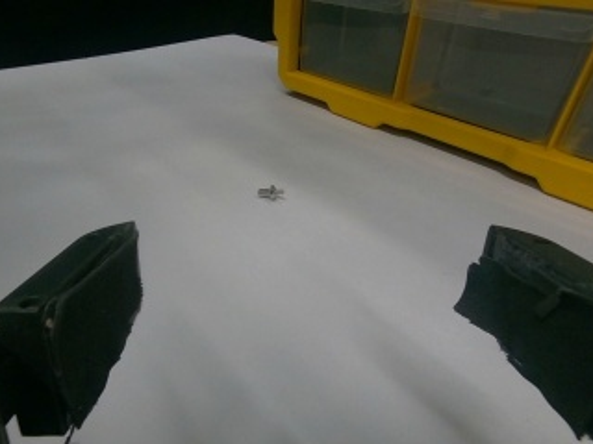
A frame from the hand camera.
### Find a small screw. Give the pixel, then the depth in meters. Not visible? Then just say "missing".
column 269, row 195, 0.266 metres

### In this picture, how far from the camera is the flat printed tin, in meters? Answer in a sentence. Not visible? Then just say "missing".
missing

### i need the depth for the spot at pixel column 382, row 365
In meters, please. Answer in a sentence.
The camera is separated from the spot at pixel column 382, row 365 by 0.168 metres.

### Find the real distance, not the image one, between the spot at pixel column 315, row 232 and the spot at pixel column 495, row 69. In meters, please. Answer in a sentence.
The distance separating the spot at pixel column 315, row 232 and the spot at pixel column 495, row 69 is roughly 0.175 metres.

